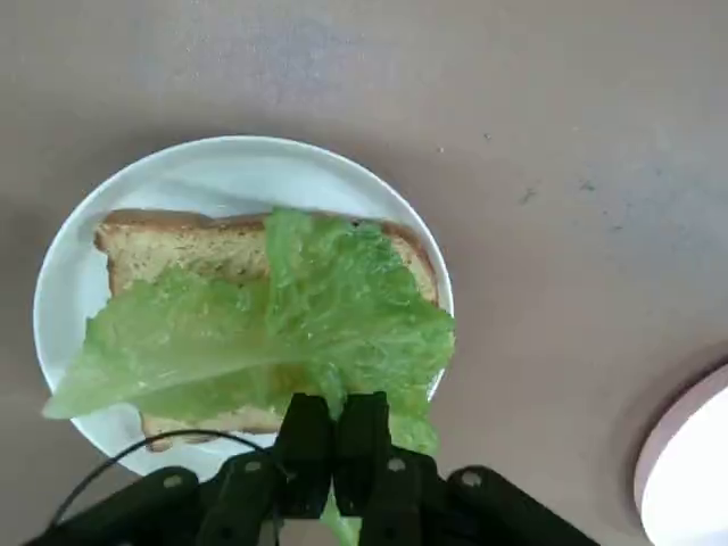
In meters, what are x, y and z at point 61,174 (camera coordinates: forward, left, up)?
(0.182, 0.127, 0.043)

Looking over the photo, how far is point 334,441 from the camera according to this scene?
0.389ft

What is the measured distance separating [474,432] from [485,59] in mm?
208

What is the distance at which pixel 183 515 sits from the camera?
0.095 meters

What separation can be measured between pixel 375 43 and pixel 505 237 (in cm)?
11.1

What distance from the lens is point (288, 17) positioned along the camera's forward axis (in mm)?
175

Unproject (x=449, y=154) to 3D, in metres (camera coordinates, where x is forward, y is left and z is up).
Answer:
(0.206, -0.039, 0.058)

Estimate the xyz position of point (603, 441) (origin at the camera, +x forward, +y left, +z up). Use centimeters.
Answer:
(29.3, -15.9, -11.1)

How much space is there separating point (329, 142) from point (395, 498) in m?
0.151

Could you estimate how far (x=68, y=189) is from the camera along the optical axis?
0.184 m

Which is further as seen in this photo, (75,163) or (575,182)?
(575,182)

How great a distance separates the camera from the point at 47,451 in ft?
0.741

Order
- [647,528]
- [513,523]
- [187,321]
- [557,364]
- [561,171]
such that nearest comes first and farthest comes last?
[513,523] < [187,321] < [561,171] < [557,364] < [647,528]

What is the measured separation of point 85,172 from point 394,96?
0.443 feet

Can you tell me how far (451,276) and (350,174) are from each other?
7.8 cm

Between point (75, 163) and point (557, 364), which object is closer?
point (75, 163)

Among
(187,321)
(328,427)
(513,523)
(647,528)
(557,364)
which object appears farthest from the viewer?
(647,528)

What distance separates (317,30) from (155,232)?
0.105 meters

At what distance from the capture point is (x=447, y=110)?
0.199 m

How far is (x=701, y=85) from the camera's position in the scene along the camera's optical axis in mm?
215

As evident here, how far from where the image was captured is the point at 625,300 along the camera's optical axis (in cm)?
25.4

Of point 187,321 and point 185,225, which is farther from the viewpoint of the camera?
point 185,225

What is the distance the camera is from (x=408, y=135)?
200 millimetres
